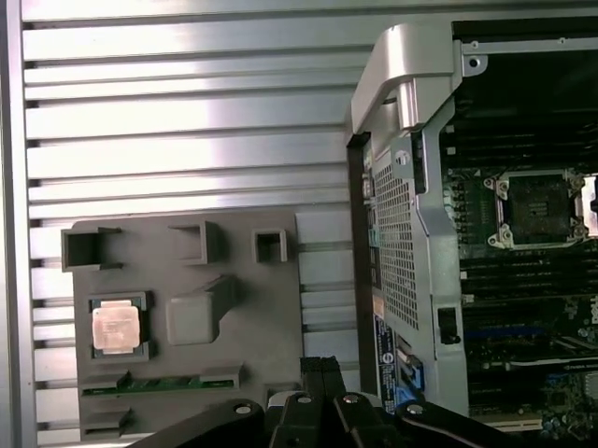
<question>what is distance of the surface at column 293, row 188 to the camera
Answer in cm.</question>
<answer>37.1 cm.</answer>
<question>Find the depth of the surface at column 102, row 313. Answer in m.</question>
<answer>0.342 m.</answer>
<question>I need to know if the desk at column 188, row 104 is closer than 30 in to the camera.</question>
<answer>Yes.</answer>
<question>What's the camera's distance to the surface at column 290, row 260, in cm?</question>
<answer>36.3 cm.</answer>
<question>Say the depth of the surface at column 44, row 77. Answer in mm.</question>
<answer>370 mm.</answer>
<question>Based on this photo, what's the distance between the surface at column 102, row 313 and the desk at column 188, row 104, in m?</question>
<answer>0.218 m.</answer>
